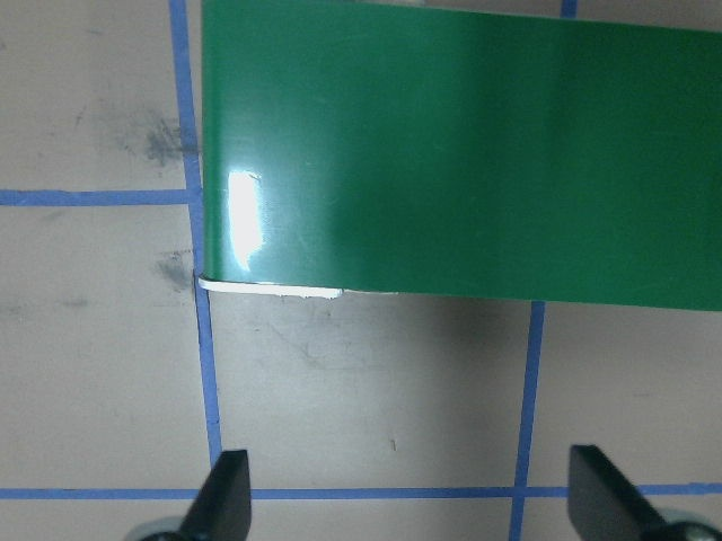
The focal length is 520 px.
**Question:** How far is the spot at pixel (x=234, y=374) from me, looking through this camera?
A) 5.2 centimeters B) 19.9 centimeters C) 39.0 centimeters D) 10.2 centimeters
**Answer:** C) 39.0 centimeters

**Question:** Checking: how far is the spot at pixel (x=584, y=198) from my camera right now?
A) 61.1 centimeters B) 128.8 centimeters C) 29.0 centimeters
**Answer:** C) 29.0 centimeters

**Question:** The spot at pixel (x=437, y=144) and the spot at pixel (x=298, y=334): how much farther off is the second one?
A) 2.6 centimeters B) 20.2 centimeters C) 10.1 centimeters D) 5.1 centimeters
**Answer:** C) 10.1 centimeters

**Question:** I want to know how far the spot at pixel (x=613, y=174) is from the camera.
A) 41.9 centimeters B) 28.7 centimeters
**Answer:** B) 28.7 centimeters

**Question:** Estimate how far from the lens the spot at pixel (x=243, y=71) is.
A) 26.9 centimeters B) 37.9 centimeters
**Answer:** A) 26.9 centimeters

